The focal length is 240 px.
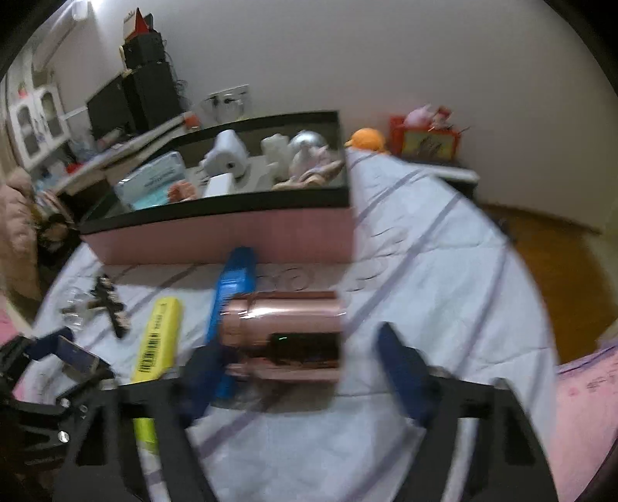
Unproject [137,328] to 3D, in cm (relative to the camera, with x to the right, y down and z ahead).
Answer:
(-12.8, 4.8, 14.5)

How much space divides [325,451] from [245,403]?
0.049 m

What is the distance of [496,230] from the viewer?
0.557ft

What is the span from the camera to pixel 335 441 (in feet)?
0.293

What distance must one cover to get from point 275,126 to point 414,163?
2.762 ft

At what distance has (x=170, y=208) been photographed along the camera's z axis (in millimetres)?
146

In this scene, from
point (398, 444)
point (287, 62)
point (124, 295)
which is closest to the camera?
point (398, 444)

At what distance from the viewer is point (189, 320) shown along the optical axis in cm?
14.8

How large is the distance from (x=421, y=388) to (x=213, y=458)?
0.106 m

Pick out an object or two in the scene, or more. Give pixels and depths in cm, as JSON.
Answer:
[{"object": "copper cup", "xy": [284, 336], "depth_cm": 9.6}]

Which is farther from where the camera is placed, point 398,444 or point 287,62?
point 287,62

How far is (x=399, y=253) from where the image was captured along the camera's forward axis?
0.536 feet

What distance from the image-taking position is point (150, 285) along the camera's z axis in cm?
17.5

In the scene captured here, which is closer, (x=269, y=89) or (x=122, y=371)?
(x=122, y=371)

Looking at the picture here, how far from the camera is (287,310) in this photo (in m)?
0.101

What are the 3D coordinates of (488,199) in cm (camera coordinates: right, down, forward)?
(125.3, -44.7, 122.4)

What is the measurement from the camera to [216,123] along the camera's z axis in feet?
3.743

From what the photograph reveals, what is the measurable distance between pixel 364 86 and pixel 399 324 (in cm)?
124.6
